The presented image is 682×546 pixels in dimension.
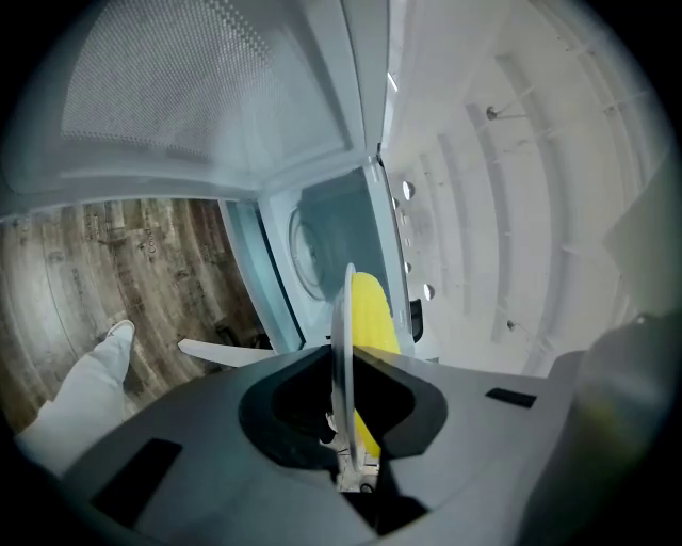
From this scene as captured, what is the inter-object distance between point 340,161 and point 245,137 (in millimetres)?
140

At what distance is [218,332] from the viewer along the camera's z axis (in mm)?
790

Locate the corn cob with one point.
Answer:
(375, 315)

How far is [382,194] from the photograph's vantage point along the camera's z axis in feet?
0.766

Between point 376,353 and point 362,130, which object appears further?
point 362,130

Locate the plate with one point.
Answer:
(343, 353)

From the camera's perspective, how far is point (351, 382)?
88 mm

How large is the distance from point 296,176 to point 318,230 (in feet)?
0.764

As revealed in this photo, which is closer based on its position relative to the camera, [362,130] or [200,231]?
[362,130]

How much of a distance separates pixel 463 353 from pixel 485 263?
272.8 cm

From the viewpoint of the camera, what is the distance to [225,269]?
0.937m

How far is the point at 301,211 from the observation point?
36.3cm

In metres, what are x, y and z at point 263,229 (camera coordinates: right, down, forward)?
(-0.151, -0.079, 0.296)

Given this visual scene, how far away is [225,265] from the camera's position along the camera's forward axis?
942mm

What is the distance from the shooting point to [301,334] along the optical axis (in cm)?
34.8

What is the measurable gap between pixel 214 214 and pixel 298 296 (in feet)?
3.422

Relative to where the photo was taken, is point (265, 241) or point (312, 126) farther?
point (265, 241)

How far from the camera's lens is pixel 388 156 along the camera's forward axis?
14.101 ft

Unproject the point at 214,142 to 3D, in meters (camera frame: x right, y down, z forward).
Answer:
(-0.105, -0.106, 0.093)
